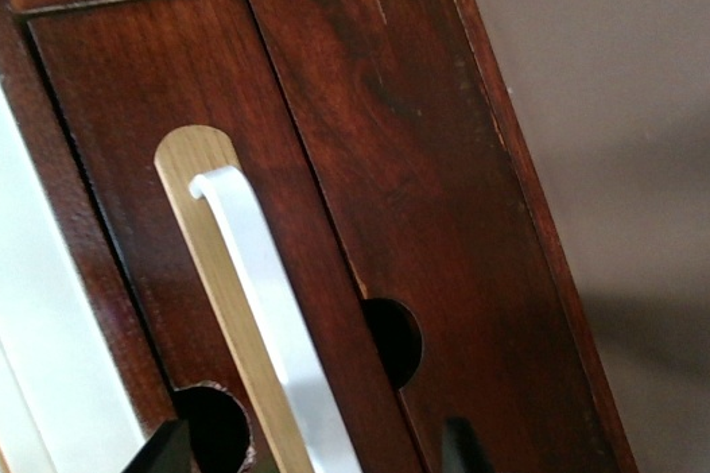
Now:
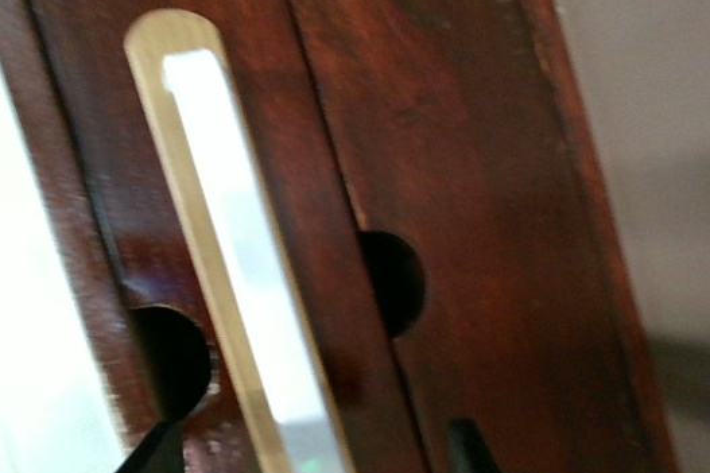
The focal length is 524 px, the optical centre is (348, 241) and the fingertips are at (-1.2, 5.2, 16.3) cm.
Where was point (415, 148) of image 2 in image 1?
[402, 223]
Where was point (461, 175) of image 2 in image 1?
[441, 242]
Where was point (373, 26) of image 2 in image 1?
[359, 120]
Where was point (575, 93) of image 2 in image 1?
[528, 159]
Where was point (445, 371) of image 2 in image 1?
[441, 410]
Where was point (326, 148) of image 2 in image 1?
[329, 231]
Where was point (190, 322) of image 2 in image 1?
[227, 396]
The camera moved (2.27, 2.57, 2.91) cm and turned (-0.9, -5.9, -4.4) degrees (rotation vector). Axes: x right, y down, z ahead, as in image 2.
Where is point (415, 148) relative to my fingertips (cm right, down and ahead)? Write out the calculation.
In image 1: (402, 223)
Lens distortion: small
Corrected for the turn = (402, 223) rotated by (0.9, 5.9, 4.4) degrees = (459, 221)
Disparity in y = 221 − 148 = 73 px
Pixels from centre = 221 − 241 = -20 px
Depth = (focal length × move down − pixels from centre × move ahead) ÷ disparity = (524 × 2.57 − (-20) × 2.91) ÷ 73 = (1346.68 − (-58.2)) ÷ 73 = 1404.88 ÷ 73 = 19.2 cm
Right of the camera = (x − centre x) × depth ÷ focal length = (415 − 348) × 19.2 ÷ 524 = 2.5 cm
Down from the camera = (y − centre y) × depth ÷ focal length = (148 − 241) × 19.2 ÷ 524 = -3.4 cm
From the fingertips = (right, down, depth) − fingertips = (2.5, -3.4, 19.2) − (-1.2, 5.2, 16.3) = (3.7, -8.6, 2.9) cm
Would the fingertips close on that exact spot? no
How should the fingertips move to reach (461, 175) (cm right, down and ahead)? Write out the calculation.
In image 1: (441, 242)
Lens distortion: small
Corrected for the turn = (441, 242) rotated by (0.9, 5.9, 4.4) degrees = (498, 243)
Disparity in y = 243 − 175 = 68 px
Pixels from centre = 243 − 241 = 2 px
Depth = (focal length × move down − pixels from centre × move ahead) ÷ disparity = (524 × 2.57 − 2 × 2.91) ÷ 68 = (1346.68 − 5.82) ÷ 68 = 1340.86 ÷ 68 = 19.7 cm
Right of the camera = (x − centre x) × depth ÷ focal length = (461 − 348) × 19.7 ÷ 524 = 4.2 cm
Down from the camera = (y − centre y) × depth ÷ focal length = (175 − 241) × 19.7 ÷ 524 = -2.5 cm
From the fingertips = (right, down, depth) − fingertips = (4.2, -2.5, 19.7) − (-1.2, 5.2, 16.3) = (5.4, -7.7, 3.4) cm
Would the fingertips close on that exact spot? no
